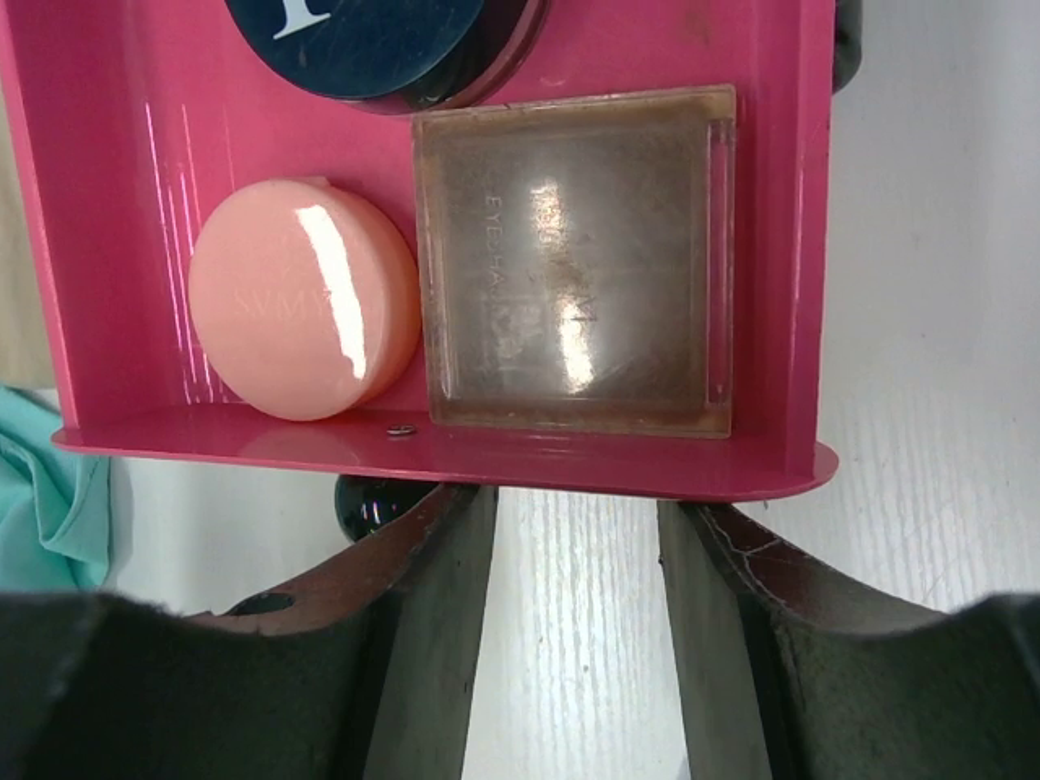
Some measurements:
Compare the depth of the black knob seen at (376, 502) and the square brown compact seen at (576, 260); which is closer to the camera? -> square brown compact
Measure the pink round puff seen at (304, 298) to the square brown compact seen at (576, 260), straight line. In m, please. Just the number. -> 0.061
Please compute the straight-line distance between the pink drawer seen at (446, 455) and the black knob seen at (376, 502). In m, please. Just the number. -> 0.076
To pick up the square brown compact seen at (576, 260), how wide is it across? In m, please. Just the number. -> 0.064
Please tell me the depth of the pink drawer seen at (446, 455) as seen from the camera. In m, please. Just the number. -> 0.137
